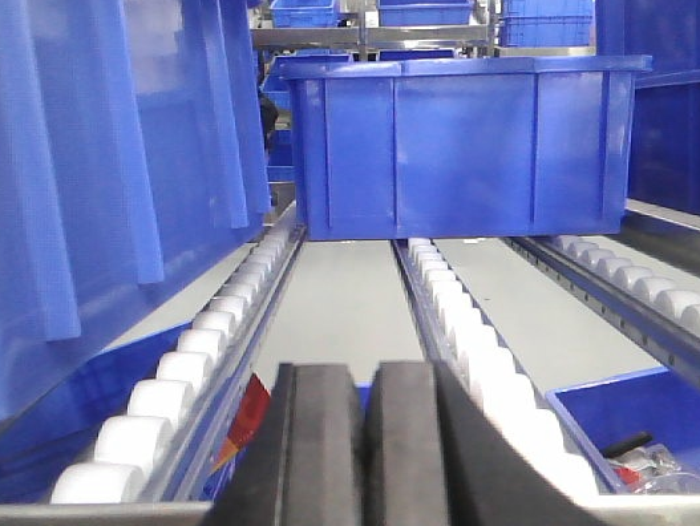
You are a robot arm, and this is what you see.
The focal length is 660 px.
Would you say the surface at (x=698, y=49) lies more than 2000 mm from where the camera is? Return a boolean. false
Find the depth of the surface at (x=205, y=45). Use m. I'd estimate 0.454 m.
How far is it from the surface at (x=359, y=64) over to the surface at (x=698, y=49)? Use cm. Estimated: 37.4 cm.
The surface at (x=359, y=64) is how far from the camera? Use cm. Close to 61.4 cm.
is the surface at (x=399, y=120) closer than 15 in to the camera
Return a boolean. false
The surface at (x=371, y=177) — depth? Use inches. The camera is 25.3 in from the surface at (x=371, y=177).
